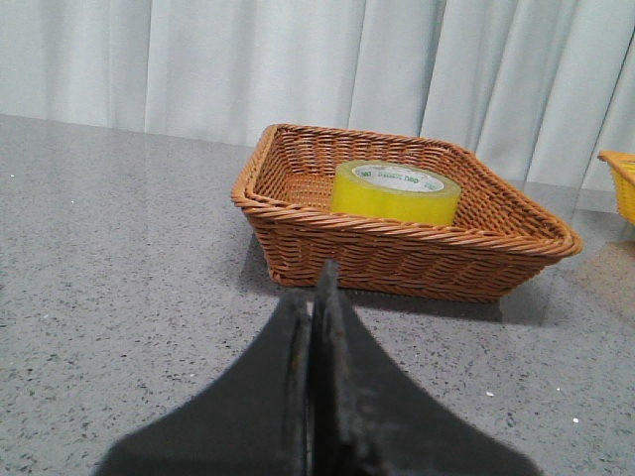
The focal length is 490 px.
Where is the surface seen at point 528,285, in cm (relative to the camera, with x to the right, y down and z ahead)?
(17.5, 5.8, 40.9)

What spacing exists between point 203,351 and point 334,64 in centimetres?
56.3

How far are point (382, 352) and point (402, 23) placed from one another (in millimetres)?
706

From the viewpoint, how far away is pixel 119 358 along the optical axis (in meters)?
0.256

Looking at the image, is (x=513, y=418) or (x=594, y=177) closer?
(x=513, y=418)

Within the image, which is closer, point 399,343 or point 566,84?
point 399,343

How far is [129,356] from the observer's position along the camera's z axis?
0.845 ft

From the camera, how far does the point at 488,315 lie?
1.146 feet

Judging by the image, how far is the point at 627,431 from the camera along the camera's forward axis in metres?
0.251

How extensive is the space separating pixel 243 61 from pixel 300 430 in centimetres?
72.1

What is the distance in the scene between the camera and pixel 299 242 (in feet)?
1.046

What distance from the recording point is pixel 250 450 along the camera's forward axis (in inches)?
2.24

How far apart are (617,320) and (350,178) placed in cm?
23.0

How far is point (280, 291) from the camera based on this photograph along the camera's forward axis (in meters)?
0.344

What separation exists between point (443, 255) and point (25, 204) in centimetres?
36.2

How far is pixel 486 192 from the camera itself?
1.535 ft

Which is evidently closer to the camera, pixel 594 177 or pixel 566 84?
pixel 566 84

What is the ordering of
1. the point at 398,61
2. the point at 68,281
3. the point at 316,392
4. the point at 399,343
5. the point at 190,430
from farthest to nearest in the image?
the point at 398,61 → the point at 68,281 → the point at 399,343 → the point at 316,392 → the point at 190,430

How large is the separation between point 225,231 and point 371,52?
0.420 m

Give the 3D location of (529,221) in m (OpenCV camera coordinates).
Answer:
(0.167, 0.005, 0.386)

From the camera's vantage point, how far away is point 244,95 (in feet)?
2.475

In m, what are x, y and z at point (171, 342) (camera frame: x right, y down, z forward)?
(-0.082, 0.071, 0.273)

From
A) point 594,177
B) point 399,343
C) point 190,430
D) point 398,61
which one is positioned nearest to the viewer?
point 190,430
